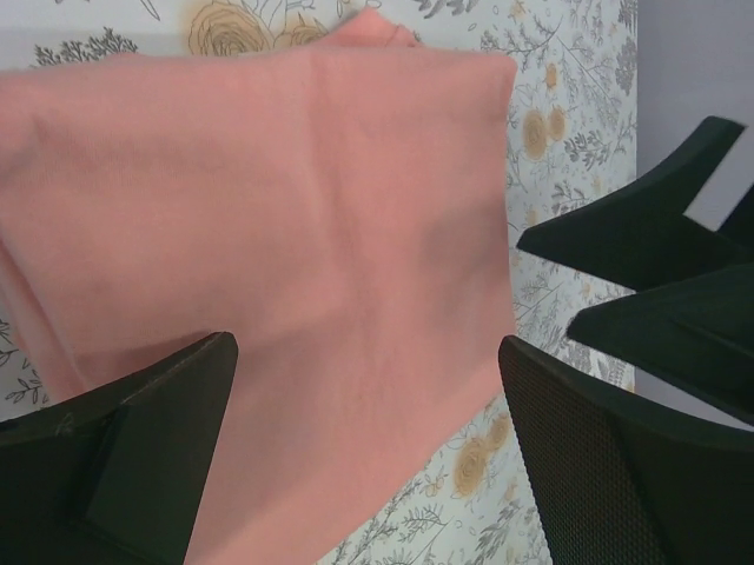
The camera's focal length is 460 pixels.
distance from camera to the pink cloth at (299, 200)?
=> 17.7 cm
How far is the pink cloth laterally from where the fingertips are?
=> left by 2.5 cm
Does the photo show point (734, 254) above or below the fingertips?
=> above
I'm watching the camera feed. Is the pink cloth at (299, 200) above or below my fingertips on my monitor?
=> above
